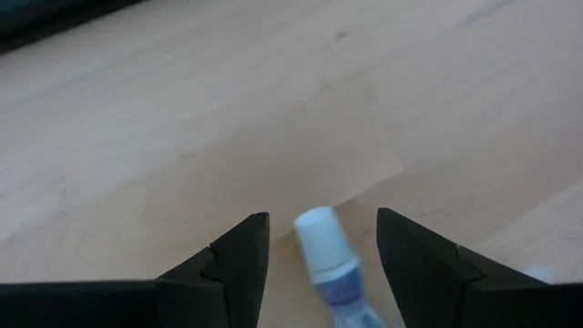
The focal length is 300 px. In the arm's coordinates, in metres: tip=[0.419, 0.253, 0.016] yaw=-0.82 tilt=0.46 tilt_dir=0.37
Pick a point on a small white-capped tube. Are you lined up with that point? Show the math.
Small white-capped tube: pixel (323, 251)
Spot straight below the gripper: (315, 216)
Offset right in the picture ≈ 0.002 m
Offset up in the picture ≈ -0.013 m
Picture right, in the arm's axes = (cos(yaw), sin(yaw)) = (cos(-0.82), sin(-0.82)) = (0.682, -0.731)
Picture up, in the arm's axes = (-sin(yaw), cos(yaw)) = (0.731, 0.682)
Move = offset right × picture right + offset up × picture up = 0.002 × (0.682, -0.731) + (-0.013) × (0.731, 0.682) = (-0.008, -0.010) m
New position = tip + move = (0.419, 0.253) + (-0.008, -0.010) = (0.411, 0.243) m
Length of the move = √((-0.008)² + (-0.010)²) = 0.013 m
Lined up (within 0.02 m)? 0.013 < 0.02, so yes
